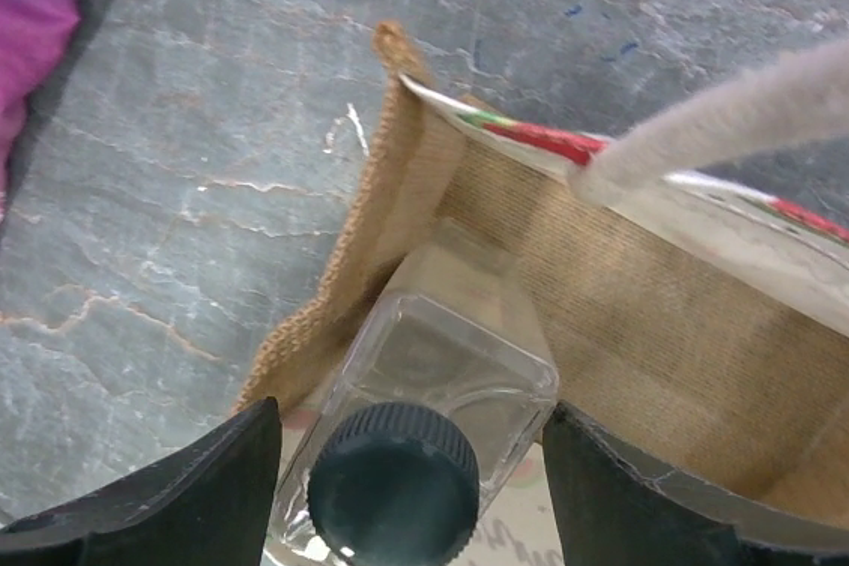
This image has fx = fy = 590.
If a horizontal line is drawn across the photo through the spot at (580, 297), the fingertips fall below it.
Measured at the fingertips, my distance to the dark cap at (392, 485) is 3.9 centimeters.
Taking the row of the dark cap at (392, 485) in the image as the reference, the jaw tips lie above it.
